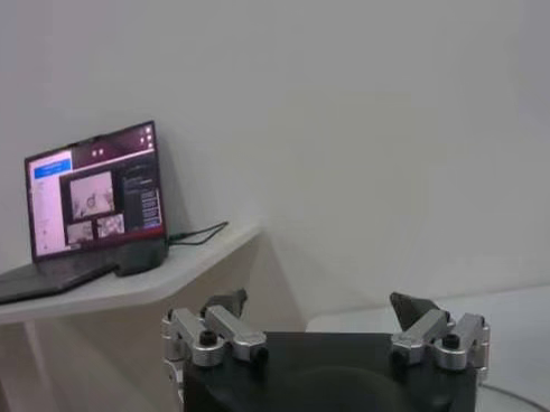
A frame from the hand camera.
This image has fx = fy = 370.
Input: am i right that the laptop located at (x=96, y=190) is further from camera than the point at (x=329, y=198)
Reply YES or NO.
Output: YES
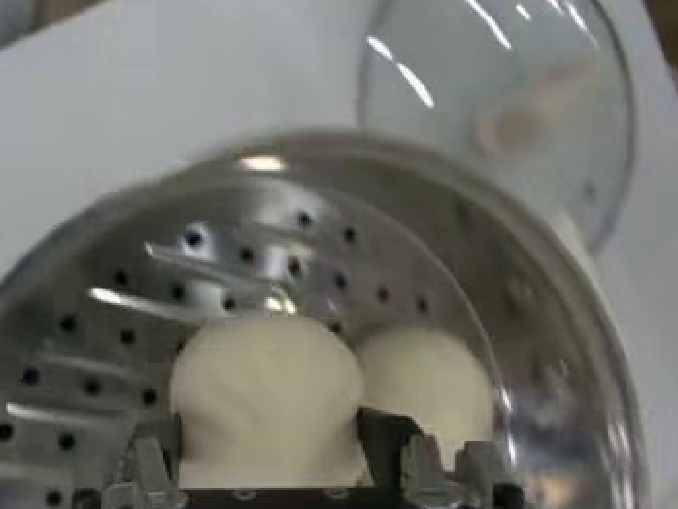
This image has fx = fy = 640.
Input: am i right that the point at (x=135, y=140) is further from camera than the point at (x=136, y=407)
Reply YES or NO.
Output: YES
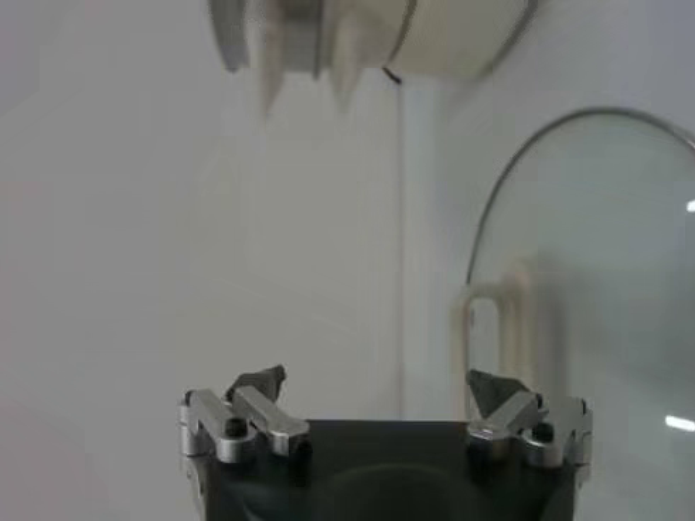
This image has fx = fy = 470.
Input: am i right that the point at (x=132, y=259) is further from camera than the steamer located at (x=370, y=36)
Reply YES or NO.
Output: YES
